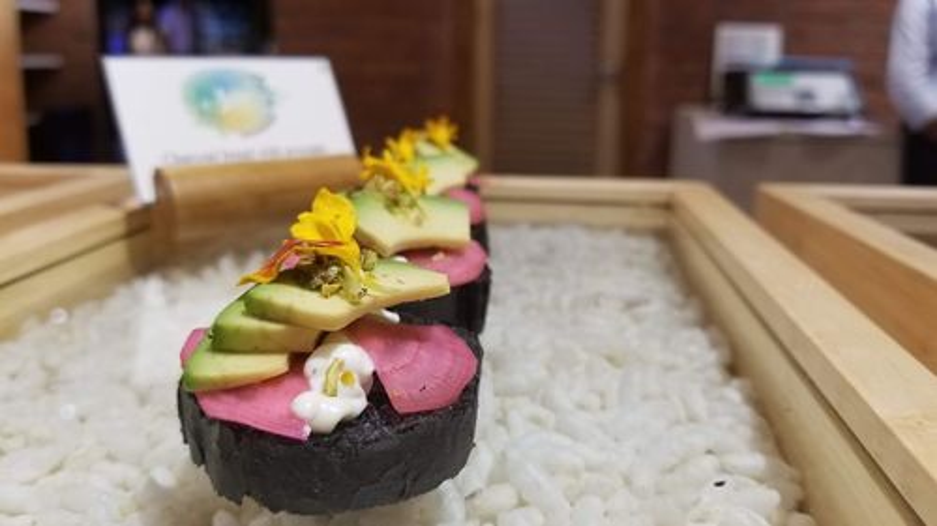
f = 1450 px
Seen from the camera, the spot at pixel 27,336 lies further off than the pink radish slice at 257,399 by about 0.141 metres.
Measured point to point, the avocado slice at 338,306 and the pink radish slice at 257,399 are 0.022 metres apart.
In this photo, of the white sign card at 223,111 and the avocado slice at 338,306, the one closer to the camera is the avocado slice.
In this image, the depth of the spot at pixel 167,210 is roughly 0.489 metres.
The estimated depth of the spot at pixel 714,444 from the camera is 0.328 metres.
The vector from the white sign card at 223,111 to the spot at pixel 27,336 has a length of 0.165 metres.
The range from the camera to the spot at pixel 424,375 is 0.272 metres.
